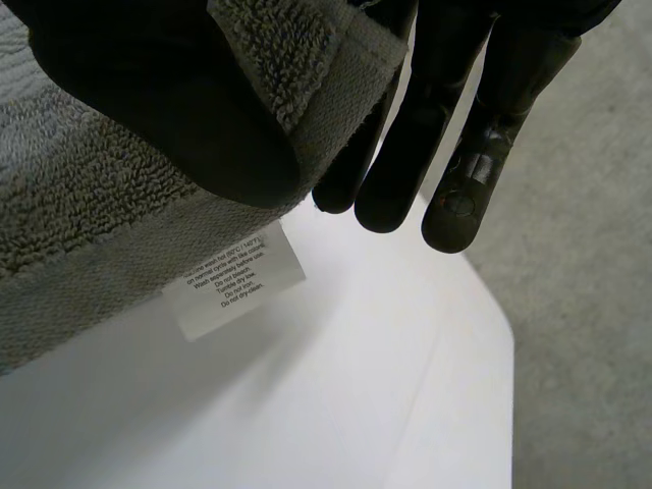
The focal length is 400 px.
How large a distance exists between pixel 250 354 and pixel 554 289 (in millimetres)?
510

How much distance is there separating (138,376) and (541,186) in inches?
21.13

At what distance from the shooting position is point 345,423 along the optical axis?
0.228 m

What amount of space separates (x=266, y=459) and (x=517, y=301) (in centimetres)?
51.2

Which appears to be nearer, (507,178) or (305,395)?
(305,395)

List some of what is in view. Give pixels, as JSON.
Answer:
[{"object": "white care label", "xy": [237, 280]}]

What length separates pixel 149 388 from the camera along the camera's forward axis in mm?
158

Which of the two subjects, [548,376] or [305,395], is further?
[548,376]

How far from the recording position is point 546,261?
55.4 cm

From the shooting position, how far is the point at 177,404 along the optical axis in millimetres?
163

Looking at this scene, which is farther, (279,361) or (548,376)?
(548,376)

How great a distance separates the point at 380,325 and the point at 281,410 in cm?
12.8

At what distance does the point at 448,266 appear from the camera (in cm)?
51.8

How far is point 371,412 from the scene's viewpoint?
0.249m

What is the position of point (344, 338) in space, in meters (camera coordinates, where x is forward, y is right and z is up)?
(0.266, 0.015, -0.065)

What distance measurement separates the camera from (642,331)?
0.528 m

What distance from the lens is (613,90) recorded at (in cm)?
47.0

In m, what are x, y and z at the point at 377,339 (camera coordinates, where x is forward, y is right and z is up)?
(0.296, 0.040, -0.073)
